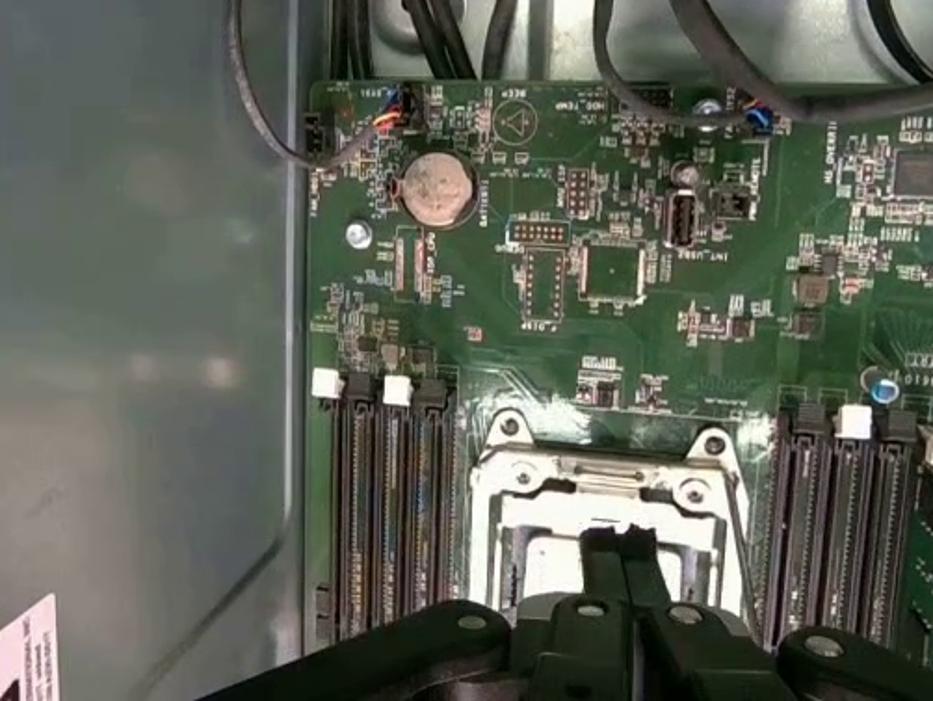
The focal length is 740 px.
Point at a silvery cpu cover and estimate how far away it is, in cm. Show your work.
Location: (606, 475)
Opposite edges: (469, 507), (748, 520)
Apparent span = √((748 - 469)² + (520 - 507)²) = 279 px
True span ≈ 7.6 cm
Depth = focal length × true span / apparent span = 740 × 7.6 / 279 = 20.2 cm
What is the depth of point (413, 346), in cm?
21.4
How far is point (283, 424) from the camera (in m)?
0.216
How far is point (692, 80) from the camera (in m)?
0.204
